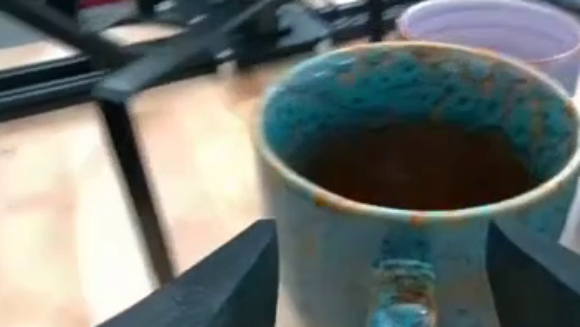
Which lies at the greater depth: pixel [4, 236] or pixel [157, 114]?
pixel [157, 114]
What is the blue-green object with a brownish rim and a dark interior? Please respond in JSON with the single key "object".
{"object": "mug"}
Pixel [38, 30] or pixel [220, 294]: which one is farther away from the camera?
pixel [38, 30]
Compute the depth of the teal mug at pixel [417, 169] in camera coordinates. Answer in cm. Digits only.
21.2
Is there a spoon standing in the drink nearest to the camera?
No, there is not.
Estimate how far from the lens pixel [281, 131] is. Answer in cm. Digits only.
18.8
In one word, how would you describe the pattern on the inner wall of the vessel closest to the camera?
Speckled
